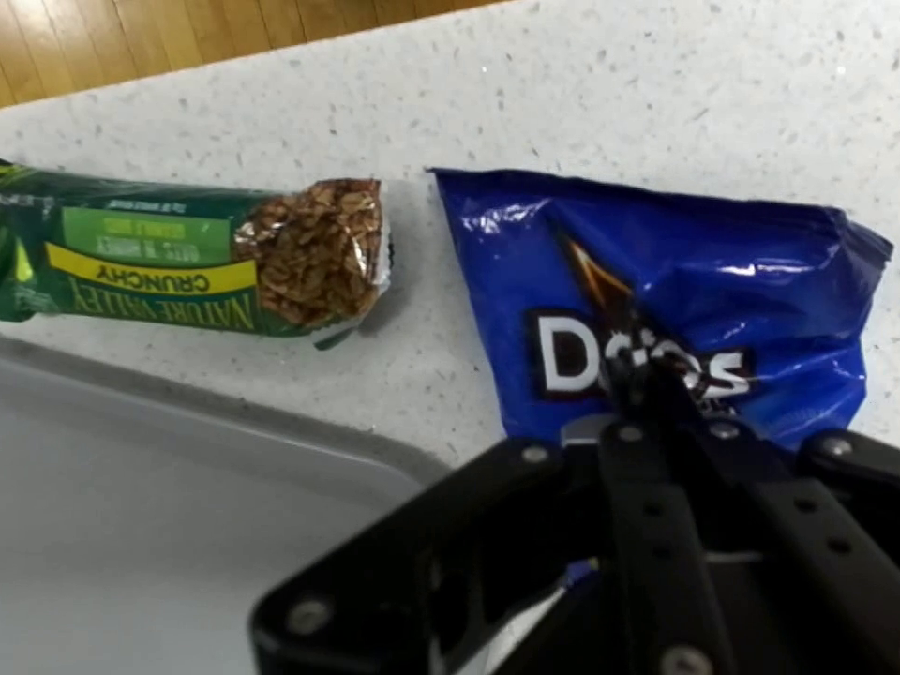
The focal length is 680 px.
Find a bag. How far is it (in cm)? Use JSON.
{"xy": [218, 259], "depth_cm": 19.7}
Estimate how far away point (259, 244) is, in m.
0.20
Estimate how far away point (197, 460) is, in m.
0.25
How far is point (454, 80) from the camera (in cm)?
19.2
